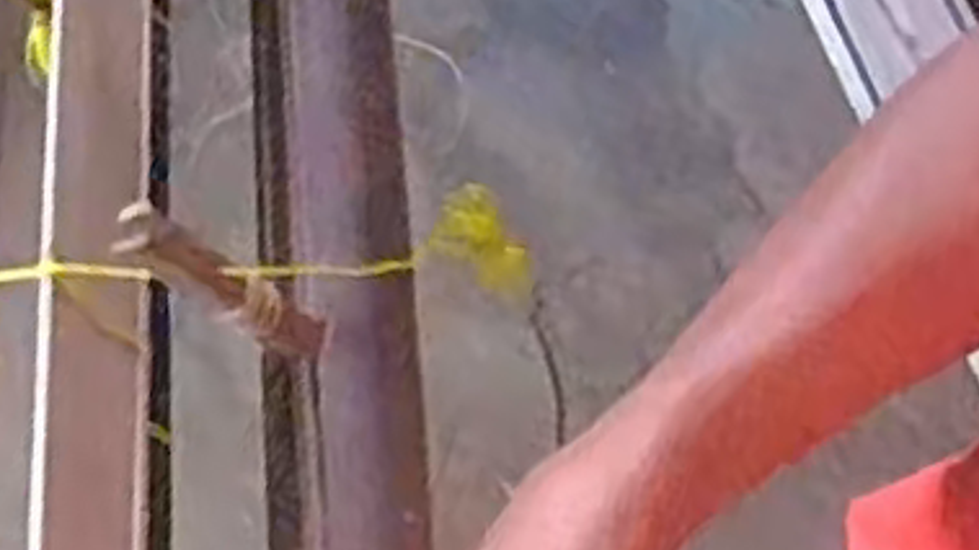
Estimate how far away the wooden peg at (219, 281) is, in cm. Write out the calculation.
Edge pixels: (117, 217), (322, 348)
Physical size ≈ 6.8 cm
Size in the image = √((322 - 117)² + (348 - 217)²) = 243 px
Focal length ≈ 1490 px
Depth = focal length · physical size / size in the image = 1490 · 6.8 / 243 = 41.7 cm
